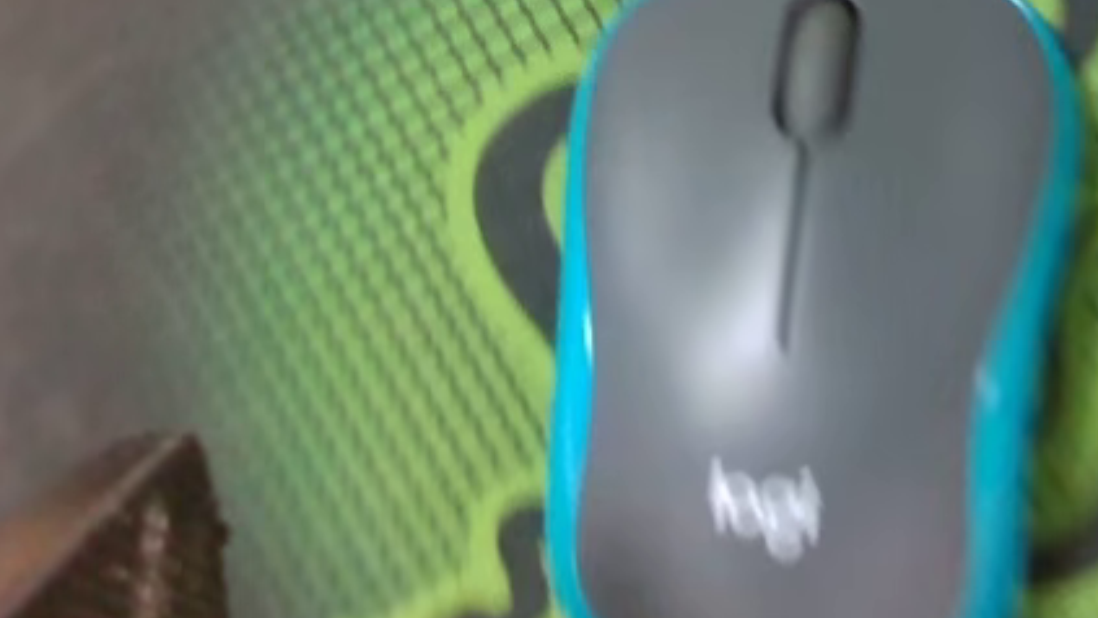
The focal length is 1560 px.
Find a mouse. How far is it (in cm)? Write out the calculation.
Position in the image: (818, 211)
Edges: (560, 300), (1043, 369)
Apparent span = sqrt((1043 - 560)^2 + (369 - 300)^2) = 488 px
Physical span ≈ 5.3 cm
Distance from the camera = focal length * physical span / apparent span = 1560 * 5.3 / 488 = 16.9 cm
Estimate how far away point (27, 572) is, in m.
0.09
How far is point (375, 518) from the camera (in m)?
0.20
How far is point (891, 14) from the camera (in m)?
0.17
